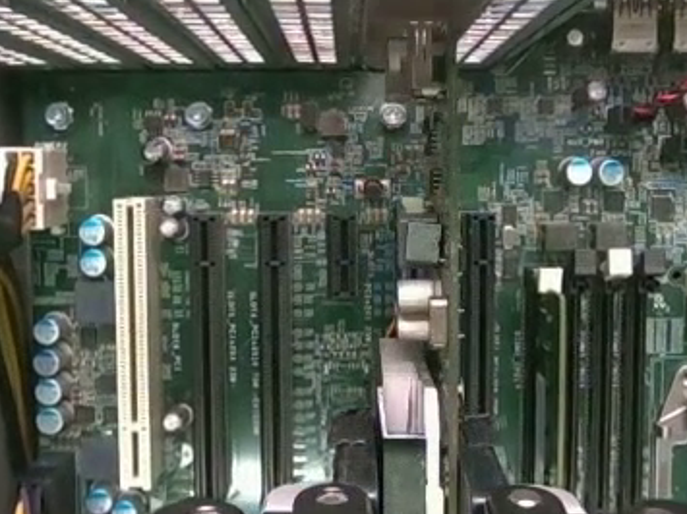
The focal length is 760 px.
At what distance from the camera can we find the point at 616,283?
0.724 ft

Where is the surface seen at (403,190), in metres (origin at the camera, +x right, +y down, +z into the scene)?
(0.018, -0.021, 0.232)

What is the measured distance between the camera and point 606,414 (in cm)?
23.6

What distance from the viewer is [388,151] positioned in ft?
0.759

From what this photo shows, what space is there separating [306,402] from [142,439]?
5.0 centimetres

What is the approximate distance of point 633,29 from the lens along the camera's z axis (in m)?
0.209

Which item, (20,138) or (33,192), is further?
(20,138)

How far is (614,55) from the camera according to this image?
22.5 cm

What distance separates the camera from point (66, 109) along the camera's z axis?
0.760 ft

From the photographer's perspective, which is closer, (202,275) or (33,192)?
(33,192)

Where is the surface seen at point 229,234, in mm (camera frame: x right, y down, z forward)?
(-35, -7, 234)

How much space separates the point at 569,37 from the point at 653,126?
42 mm

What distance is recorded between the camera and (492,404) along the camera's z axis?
0.235 m

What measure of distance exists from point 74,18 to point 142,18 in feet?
0.045

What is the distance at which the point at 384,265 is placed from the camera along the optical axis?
23.4 centimetres

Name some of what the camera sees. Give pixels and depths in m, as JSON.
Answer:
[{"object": "gpu", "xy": [411, 466], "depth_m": 0.130}, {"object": "motherboard", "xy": [237, 159], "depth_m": 0.232}]

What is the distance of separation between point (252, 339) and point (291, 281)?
0.022 meters
